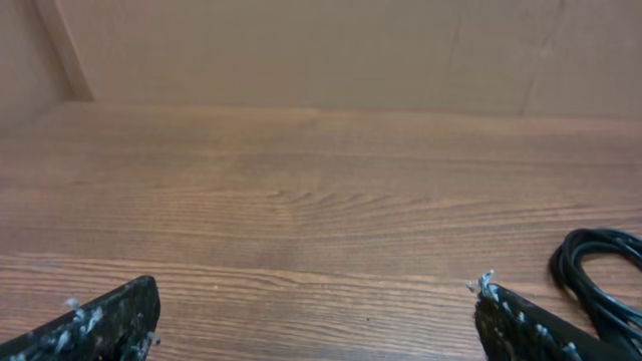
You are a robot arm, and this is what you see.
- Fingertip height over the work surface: 16.9 cm
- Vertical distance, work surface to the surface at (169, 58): 8.5 cm
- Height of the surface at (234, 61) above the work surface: 8.3 cm
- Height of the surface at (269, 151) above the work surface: 0.0 cm
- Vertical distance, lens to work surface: 25.2 cm
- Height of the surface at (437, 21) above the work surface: 15.2 cm
